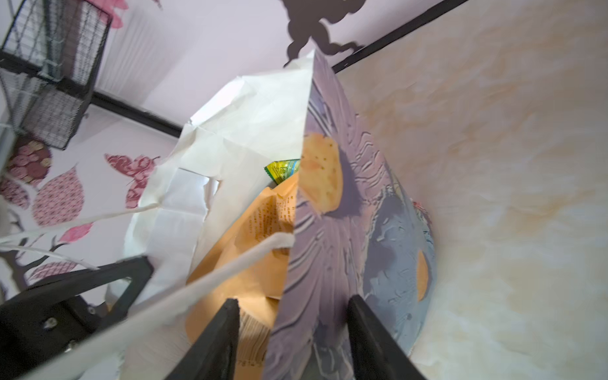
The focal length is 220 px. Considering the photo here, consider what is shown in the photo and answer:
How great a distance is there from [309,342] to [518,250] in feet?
0.780

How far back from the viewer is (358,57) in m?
0.424

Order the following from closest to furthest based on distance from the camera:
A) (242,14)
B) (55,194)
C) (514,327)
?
(514,327), (242,14), (55,194)

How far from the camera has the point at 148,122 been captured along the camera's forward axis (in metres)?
0.689

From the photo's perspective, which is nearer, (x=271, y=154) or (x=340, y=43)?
(x=271, y=154)

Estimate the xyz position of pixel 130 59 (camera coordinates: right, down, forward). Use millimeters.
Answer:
(-410, -289, 488)

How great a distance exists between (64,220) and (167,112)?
38.4cm

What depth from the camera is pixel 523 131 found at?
0.231 metres

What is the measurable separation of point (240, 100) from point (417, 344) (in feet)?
0.942

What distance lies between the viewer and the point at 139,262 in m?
0.176

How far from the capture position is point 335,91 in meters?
0.108

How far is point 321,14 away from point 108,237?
757 mm

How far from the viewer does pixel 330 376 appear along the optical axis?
3.33 inches

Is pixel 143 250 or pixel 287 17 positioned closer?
pixel 143 250

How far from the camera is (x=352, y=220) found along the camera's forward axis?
103mm

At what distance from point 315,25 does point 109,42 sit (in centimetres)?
44.7

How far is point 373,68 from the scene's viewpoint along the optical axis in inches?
14.70

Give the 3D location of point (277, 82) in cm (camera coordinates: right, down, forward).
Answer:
(-1.5, -5.7, 12.1)

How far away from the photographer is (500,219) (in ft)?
0.745

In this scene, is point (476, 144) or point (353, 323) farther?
point (476, 144)

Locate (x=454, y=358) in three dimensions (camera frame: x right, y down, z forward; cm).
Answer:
(14.5, 15.2, 22.8)

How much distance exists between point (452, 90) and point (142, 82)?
0.691 metres

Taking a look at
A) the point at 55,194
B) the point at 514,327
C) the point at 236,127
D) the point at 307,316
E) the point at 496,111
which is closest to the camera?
the point at 307,316
